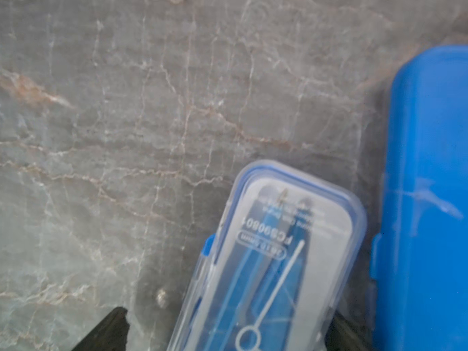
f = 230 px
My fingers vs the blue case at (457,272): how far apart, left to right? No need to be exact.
3 in to the right
